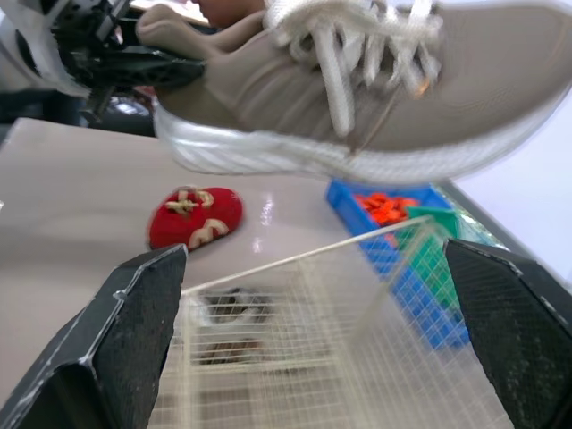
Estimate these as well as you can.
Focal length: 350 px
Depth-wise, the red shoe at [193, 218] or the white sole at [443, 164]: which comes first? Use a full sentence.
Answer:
Of the red shoe at [193, 218] and the white sole at [443, 164], nearest the camera position is the white sole.
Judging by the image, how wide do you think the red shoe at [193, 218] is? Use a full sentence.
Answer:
The true width of the red shoe at [193, 218] is 81 millimetres.
